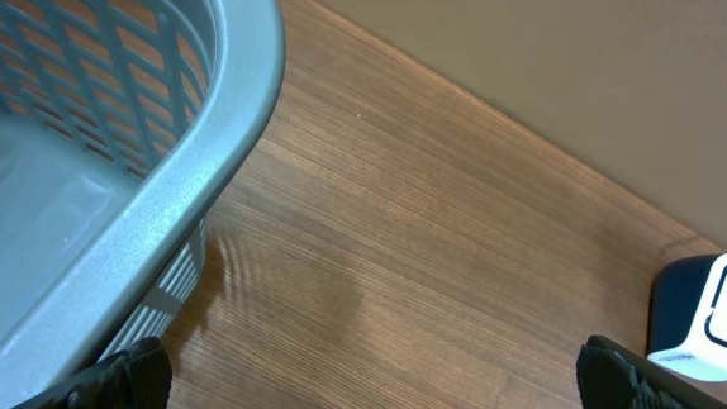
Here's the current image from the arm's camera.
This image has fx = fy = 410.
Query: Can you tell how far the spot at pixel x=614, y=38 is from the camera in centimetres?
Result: ~36.6 cm
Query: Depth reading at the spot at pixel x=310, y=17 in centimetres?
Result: ~48.5 cm
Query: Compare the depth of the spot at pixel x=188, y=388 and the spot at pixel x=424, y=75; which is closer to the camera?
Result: the spot at pixel x=188, y=388
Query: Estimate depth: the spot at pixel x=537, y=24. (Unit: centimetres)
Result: ~39.1 cm
